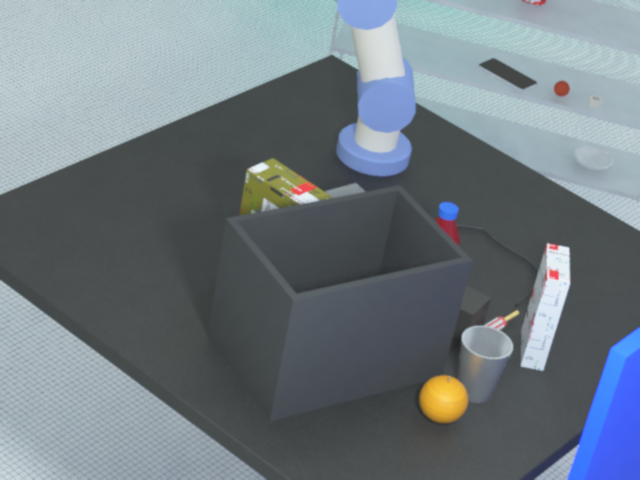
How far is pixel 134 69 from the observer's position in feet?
14.552

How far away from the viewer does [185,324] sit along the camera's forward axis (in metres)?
2.564

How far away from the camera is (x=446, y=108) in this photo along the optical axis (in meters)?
4.508

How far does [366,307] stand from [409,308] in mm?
80

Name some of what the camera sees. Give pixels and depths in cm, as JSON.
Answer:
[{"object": "box", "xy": [545, 306], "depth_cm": 254.4}]

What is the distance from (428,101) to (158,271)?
1.984m

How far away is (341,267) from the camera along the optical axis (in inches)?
102.07

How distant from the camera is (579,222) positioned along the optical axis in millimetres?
2976

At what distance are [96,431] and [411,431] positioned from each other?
3.339 feet

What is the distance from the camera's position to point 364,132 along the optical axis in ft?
9.774

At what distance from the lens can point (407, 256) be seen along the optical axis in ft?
8.416

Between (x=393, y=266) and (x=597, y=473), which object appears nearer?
(x=597, y=473)

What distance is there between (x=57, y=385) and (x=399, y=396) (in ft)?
3.554

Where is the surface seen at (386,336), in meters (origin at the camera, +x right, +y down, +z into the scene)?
(0.096, 0.139, 2.437)

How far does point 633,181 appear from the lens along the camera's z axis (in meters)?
4.357

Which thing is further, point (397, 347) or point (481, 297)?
point (481, 297)

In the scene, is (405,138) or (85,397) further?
(85,397)

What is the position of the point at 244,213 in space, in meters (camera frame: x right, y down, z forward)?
(-0.118, -0.041, 2.638)
